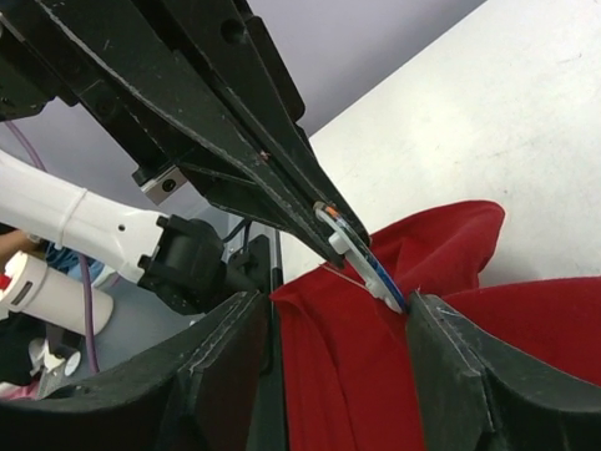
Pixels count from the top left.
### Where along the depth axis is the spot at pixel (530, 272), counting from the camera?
37 cm

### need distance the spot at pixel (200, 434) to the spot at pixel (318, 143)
64 cm

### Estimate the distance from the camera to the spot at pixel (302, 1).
65 cm

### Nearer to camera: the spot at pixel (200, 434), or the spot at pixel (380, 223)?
The spot at pixel (200, 434)

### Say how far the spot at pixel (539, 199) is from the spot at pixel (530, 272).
7 cm

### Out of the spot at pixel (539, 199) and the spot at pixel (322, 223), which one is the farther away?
The spot at pixel (539, 199)

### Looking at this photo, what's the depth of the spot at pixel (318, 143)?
71 cm

